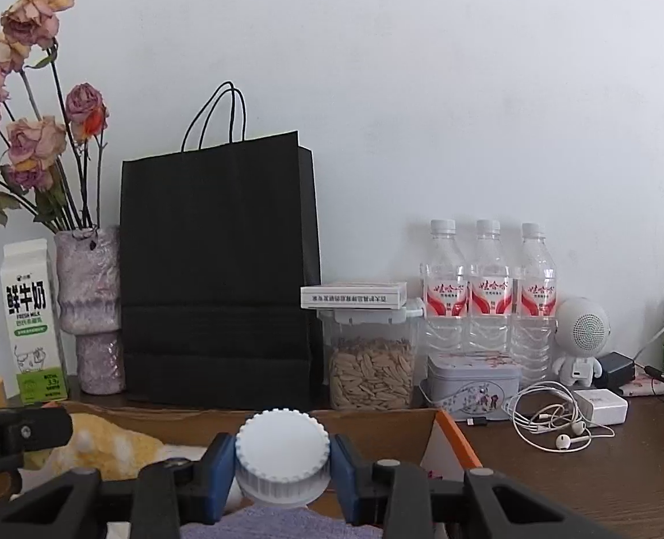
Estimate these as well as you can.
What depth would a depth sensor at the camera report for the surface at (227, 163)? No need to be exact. 495 mm
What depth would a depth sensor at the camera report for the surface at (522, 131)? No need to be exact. 545 mm
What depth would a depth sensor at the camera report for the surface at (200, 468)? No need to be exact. 91 mm
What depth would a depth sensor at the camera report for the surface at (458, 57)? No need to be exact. 550 mm
